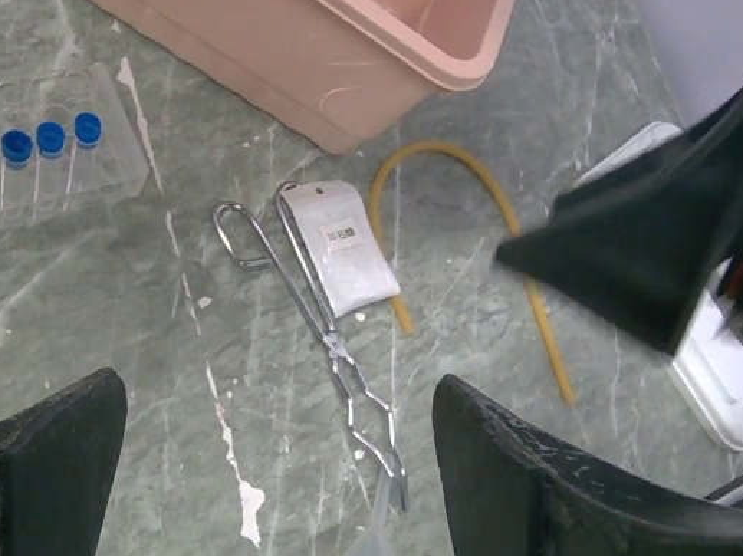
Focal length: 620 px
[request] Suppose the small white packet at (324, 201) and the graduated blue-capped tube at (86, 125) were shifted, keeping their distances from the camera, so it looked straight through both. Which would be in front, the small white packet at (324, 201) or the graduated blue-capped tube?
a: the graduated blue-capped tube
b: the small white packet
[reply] a
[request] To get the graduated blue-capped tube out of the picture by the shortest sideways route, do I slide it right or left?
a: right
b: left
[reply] b
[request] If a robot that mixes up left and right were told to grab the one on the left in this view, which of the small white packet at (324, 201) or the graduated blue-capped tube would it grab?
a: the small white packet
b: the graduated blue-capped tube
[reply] a
